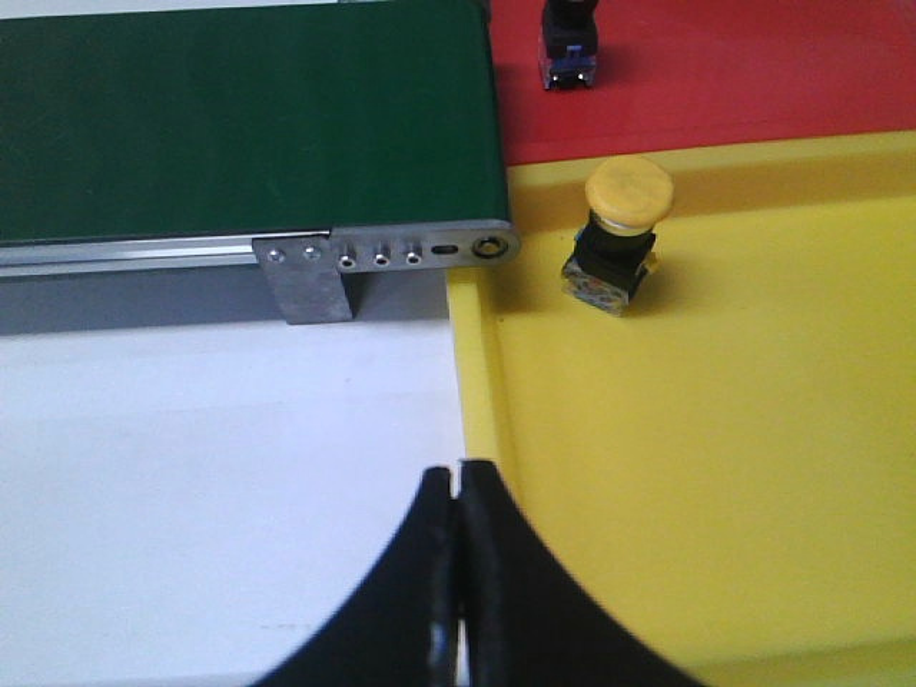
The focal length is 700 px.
Before I do anything, I need to know how wide the small yellow-capped button is. Measure in centimeters. Roughly is fine. Answer in JSON.
Answer:
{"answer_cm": 4}
Can you tell how far the small yellow-capped button is from the camera, in centimeters? Roughly is fine. Answer in JSON.
Answer:
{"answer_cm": 30}
